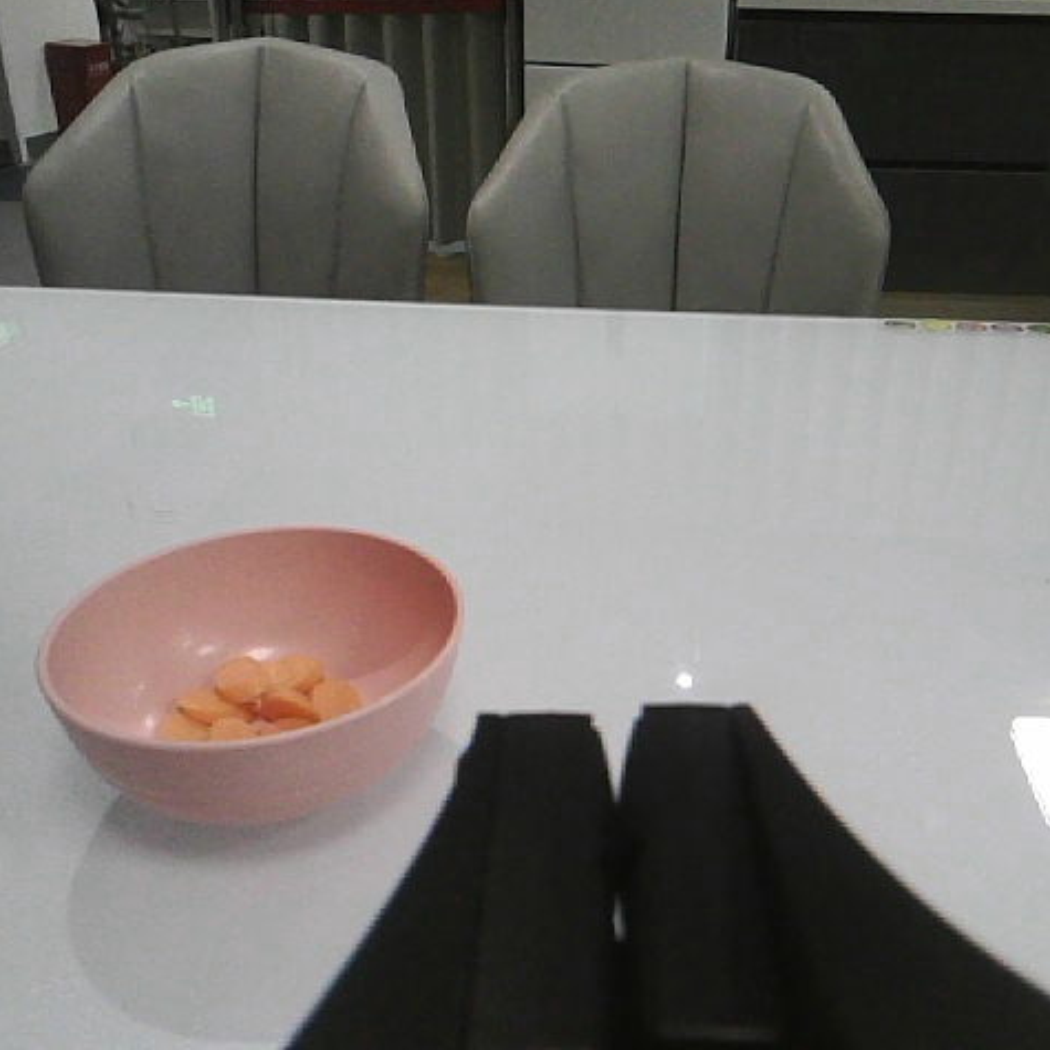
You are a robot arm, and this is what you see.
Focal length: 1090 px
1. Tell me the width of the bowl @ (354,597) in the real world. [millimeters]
Just about 122 millimeters.
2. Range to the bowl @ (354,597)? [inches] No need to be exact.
I'd estimate 17 inches.
